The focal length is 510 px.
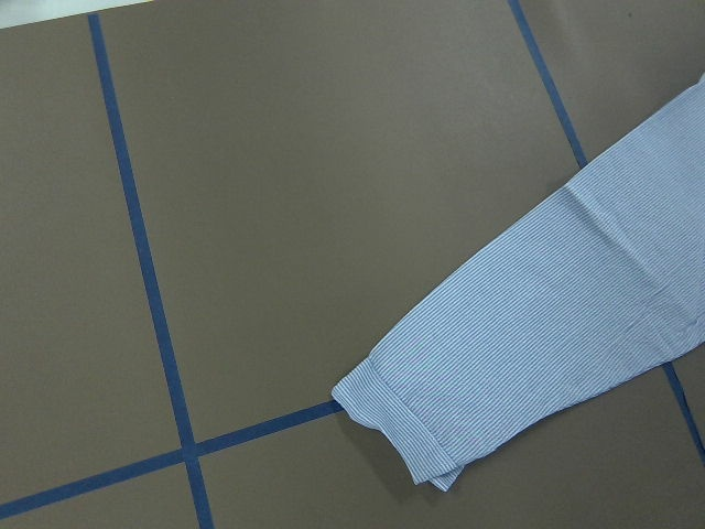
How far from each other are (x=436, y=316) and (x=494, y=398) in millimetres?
79

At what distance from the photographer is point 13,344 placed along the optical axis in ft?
1.27

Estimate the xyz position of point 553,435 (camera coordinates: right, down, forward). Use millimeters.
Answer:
(163, 137, 417)

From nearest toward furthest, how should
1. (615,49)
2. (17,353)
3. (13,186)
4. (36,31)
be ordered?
(17,353)
(13,186)
(36,31)
(615,49)

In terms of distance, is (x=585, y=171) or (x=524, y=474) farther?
(x=585, y=171)

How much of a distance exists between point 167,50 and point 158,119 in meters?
0.07

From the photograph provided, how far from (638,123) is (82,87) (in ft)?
1.69

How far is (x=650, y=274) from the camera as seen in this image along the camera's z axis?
1.502ft

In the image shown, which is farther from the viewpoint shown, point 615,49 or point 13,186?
point 615,49

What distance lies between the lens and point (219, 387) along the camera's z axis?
39.8 centimetres

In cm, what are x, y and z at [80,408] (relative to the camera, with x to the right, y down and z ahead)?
(-20.4, 10.5, 38.3)

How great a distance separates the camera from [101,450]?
378mm

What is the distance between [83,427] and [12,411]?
0.173 ft

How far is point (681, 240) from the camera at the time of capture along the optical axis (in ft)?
1.54

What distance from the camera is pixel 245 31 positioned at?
473mm

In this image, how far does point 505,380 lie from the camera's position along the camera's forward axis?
420 mm

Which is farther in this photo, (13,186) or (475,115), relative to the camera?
(475,115)

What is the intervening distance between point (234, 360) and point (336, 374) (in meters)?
0.08

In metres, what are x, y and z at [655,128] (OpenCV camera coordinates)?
(0.294, -0.135, 0.496)

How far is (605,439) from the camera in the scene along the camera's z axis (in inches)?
16.56

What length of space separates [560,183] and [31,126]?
46.6 centimetres

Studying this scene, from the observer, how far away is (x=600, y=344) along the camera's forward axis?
440 mm

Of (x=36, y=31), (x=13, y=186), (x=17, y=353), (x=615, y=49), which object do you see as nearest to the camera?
(x=17, y=353)
